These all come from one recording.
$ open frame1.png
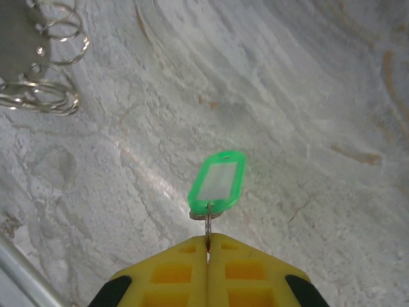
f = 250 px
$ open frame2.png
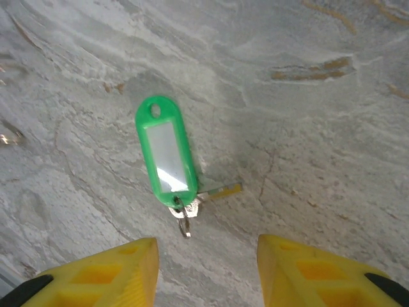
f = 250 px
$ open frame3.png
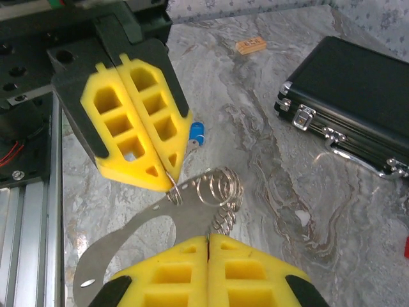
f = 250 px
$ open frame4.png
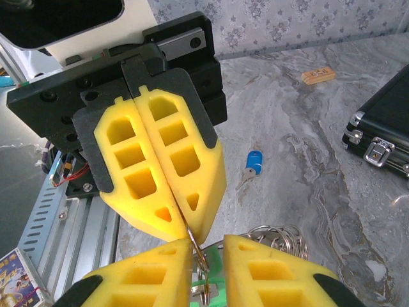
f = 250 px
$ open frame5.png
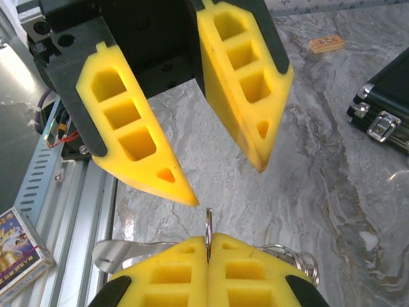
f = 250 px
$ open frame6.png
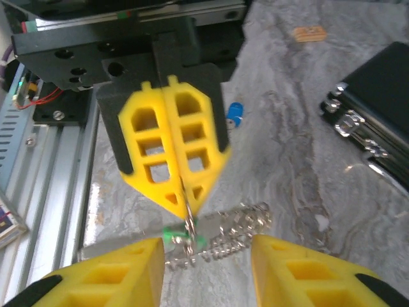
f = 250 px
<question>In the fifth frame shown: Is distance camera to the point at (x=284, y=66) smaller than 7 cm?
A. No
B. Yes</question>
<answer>A</answer>
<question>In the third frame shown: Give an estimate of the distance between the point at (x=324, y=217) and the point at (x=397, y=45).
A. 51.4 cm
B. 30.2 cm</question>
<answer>A</answer>
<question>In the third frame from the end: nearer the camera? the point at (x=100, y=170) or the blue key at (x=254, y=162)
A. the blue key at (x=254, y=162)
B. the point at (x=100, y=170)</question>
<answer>B</answer>
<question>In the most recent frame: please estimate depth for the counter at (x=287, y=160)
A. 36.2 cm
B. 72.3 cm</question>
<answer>A</answer>
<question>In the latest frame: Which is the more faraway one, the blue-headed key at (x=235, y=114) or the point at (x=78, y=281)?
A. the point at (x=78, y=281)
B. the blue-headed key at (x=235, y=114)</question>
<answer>B</answer>
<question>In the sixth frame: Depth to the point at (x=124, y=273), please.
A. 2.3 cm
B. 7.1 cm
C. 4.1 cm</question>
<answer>B</answer>
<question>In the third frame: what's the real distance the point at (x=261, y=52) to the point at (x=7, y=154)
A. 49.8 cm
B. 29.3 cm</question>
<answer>A</answer>
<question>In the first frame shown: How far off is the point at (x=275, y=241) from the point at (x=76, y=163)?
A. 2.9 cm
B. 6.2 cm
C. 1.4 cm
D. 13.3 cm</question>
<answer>D</answer>
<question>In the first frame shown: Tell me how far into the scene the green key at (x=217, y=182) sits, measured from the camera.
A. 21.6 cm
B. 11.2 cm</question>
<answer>B</answer>
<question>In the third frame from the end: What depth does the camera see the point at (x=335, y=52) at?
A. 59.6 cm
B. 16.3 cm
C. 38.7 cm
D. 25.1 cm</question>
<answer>A</answer>
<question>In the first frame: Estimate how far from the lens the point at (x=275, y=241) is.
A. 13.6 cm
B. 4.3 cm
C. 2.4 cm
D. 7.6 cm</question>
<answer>A</answer>
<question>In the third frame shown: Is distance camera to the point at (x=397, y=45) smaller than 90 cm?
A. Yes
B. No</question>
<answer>A</answer>
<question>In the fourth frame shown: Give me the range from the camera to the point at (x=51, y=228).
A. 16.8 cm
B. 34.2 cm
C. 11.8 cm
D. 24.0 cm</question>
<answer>B</answer>
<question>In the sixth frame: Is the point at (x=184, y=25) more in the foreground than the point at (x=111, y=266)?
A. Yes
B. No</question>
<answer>B</answer>
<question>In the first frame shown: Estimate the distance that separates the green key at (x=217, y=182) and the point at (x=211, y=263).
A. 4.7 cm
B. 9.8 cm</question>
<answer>A</answer>
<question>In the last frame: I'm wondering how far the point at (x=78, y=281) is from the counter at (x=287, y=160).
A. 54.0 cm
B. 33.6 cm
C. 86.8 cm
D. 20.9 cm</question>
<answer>B</answer>
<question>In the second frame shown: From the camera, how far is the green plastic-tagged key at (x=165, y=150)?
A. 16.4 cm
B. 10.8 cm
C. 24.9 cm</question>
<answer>B</answer>
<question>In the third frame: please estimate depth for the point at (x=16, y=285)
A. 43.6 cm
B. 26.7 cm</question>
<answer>B</answer>
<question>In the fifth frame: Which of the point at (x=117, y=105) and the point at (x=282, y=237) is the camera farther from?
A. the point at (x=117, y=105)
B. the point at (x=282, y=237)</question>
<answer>B</answer>
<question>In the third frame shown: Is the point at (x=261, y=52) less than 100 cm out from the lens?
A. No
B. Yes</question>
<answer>B</answer>
